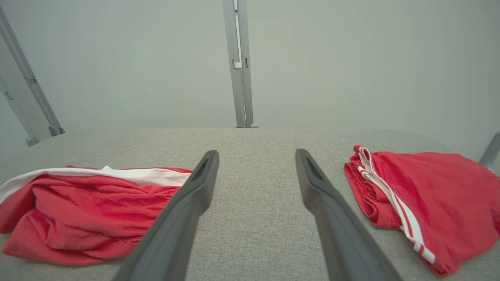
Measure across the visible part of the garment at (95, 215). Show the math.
Physical span: about 11.1 cm
Edges: (95, 169), (95, 263)
Apparent span = 263 - 169 = 94 px
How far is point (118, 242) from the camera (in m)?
0.196
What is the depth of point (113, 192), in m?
0.237
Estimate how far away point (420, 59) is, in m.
0.613
